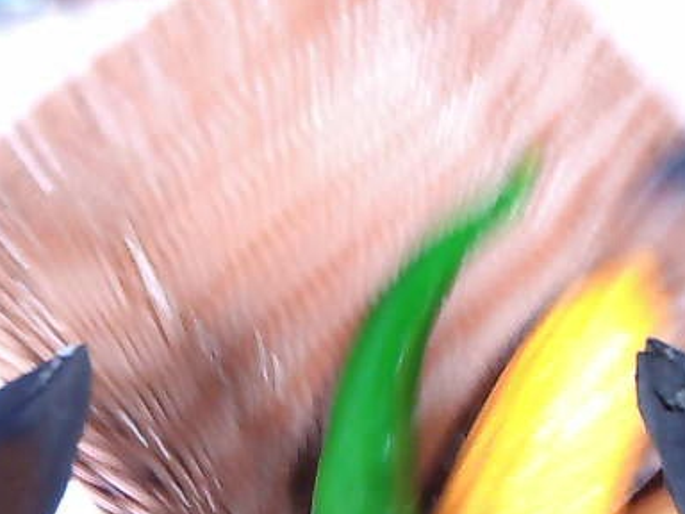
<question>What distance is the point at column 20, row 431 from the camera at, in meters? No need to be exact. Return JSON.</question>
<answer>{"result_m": 0.10}</answer>
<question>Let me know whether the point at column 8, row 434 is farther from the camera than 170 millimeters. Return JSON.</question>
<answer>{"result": false}</answer>
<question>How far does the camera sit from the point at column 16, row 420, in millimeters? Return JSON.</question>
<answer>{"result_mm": 105}</answer>
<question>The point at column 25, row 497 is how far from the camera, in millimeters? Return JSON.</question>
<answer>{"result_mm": 87}</answer>
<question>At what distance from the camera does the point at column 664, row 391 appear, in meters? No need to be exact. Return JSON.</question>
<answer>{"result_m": 0.12}</answer>
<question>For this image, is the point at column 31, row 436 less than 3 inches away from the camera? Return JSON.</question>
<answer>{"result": false}</answer>
